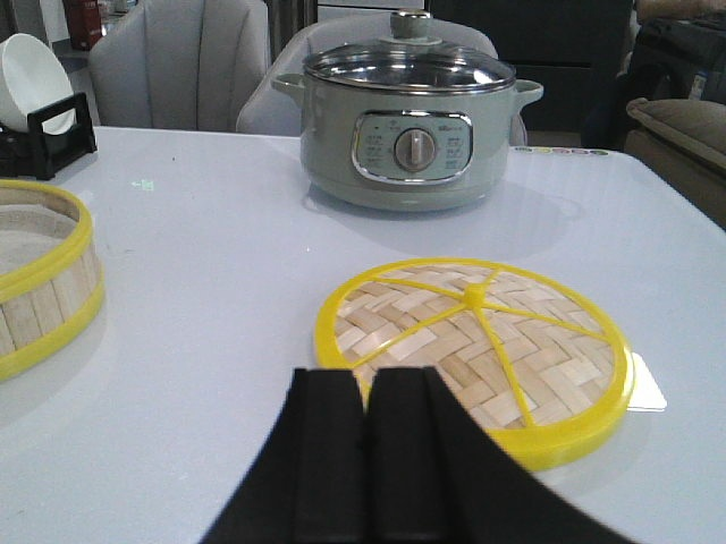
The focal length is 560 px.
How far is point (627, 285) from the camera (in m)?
0.503
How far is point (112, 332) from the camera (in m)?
0.412
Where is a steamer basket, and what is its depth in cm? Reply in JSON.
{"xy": [51, 274], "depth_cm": 37.6}
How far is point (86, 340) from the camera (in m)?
0.403
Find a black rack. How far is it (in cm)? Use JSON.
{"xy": [36, 153], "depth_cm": 65.2}
